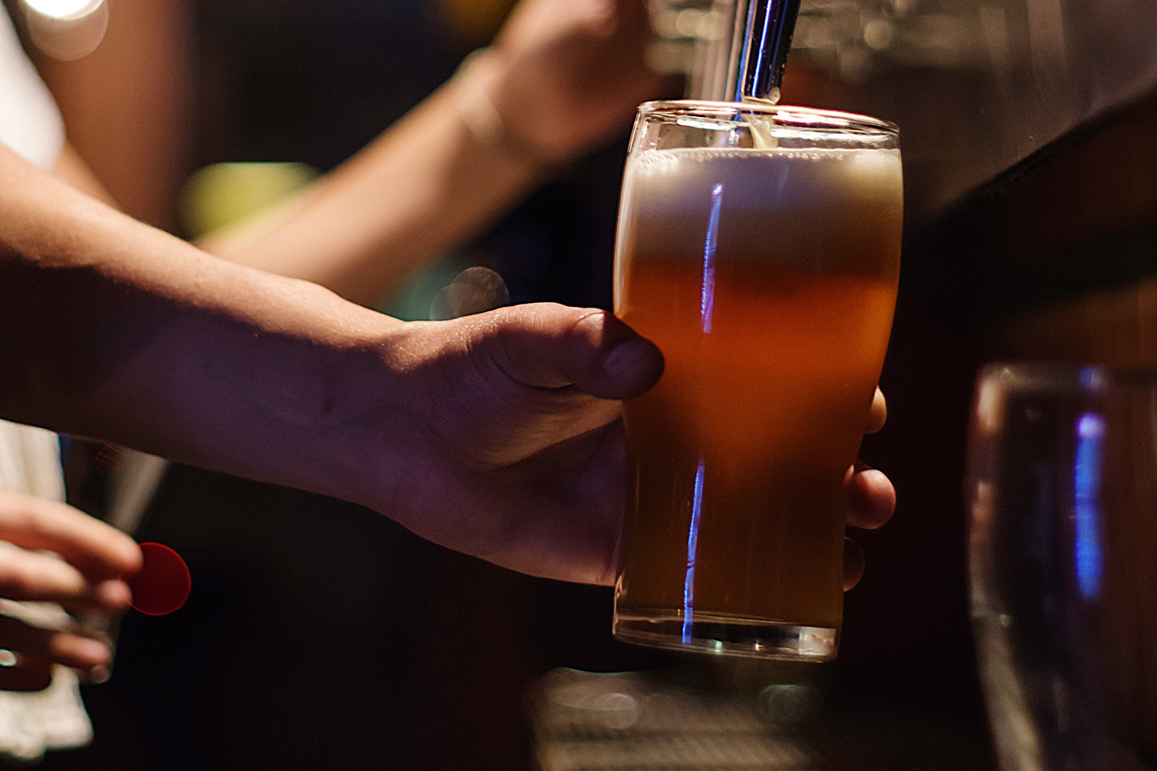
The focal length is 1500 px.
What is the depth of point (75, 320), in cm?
49.2
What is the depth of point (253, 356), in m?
0.493
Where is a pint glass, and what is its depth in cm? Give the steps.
Position in the image: (749, 365)
Opposite edges: (726, 652), (772, 106)
Span in pixels = sqrt((772 - 726)**2 + (652 - 106)**2) = 548 px
Actual span ~ 16.7 cm
Depth = focal length * actual span / span in pixels = 1500 * 16.7 / 548 = 45.7 cm
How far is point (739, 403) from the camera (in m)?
0.451
